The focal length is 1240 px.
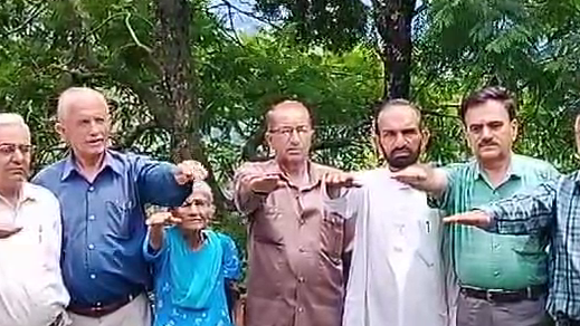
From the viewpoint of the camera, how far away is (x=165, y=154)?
9554 millimetres

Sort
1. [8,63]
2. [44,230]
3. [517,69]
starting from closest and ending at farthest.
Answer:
[44,230], [517,69], [8,63]

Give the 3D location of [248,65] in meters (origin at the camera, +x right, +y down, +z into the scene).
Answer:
(-0.31, -0.74, 9.42)

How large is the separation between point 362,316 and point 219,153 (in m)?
5.29

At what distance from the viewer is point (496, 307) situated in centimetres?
394

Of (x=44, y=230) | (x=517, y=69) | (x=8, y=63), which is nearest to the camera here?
(x=44, y=230)

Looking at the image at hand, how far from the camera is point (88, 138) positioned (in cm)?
402

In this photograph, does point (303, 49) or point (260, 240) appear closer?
point (260, 240)

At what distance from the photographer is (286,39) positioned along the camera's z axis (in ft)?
31.0

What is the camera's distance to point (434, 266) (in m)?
4.08

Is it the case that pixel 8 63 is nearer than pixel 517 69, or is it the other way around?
pixel 517 69

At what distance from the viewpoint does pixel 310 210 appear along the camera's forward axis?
4119mm

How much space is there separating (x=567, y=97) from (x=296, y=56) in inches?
88.7

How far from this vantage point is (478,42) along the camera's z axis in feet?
26.4

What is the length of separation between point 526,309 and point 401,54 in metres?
5.12

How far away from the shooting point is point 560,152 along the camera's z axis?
846cm

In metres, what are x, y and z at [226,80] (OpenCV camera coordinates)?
(-0.47, -0.62, 9.39)

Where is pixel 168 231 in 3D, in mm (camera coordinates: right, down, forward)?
(-391, 222, 4046)

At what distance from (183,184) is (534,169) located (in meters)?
1.14

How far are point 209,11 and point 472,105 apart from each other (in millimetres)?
5630

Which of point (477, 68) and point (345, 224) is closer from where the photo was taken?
point (345, 224)

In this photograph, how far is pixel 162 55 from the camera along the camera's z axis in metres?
9.14

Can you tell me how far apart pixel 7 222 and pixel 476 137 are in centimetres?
149
